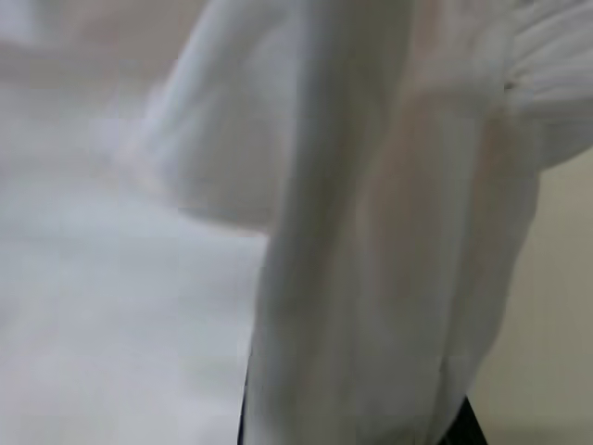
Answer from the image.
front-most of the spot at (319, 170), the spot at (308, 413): spot at (308, 413)
